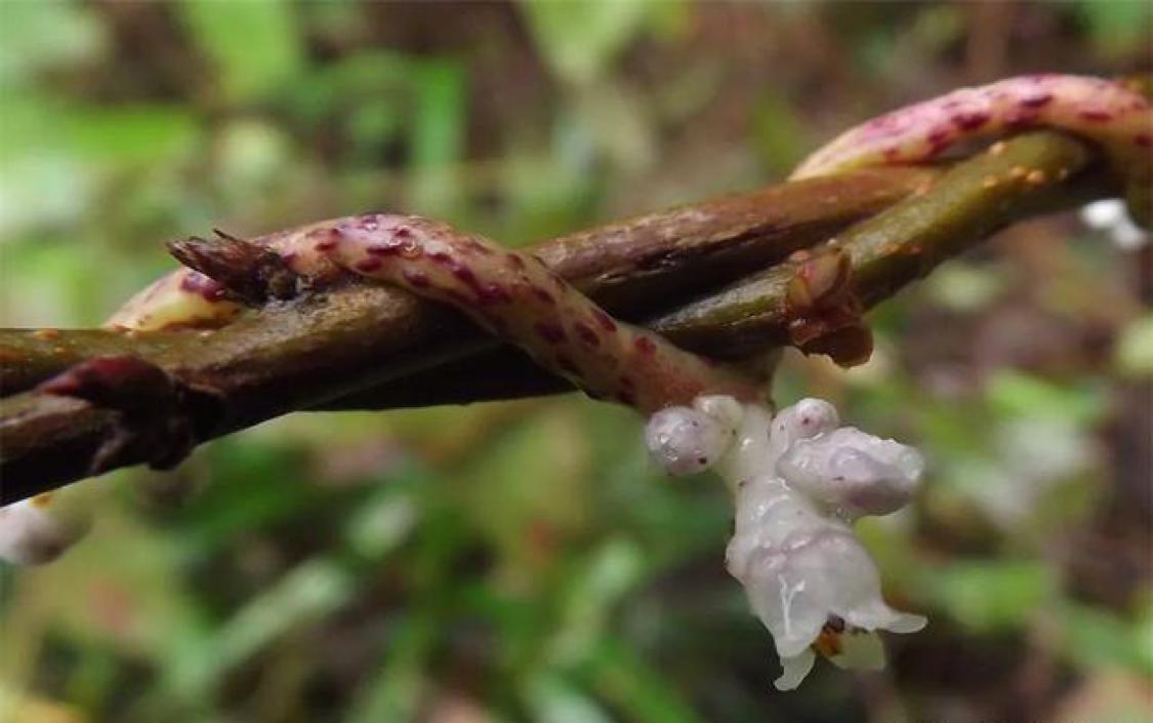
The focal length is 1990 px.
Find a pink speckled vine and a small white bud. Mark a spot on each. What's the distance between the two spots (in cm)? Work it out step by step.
Pink speckled vine: pixel (479, 296), depth ~ 4.7 cm
Small white bud: pixel (854, 472), depth ~ 4.7 cm
Gap across the image ~ 1.0 cm
Depth gap = 4.7 - 4.7 = 0.0 cm
Straight-line distance = sqrt(gap across the image**2 + depth gap**2) = sqrt(1.0**2 + 0.0**2) = 1.0 cm
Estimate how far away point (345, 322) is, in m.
0.05
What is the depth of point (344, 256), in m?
0.05
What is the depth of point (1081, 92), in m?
0.06
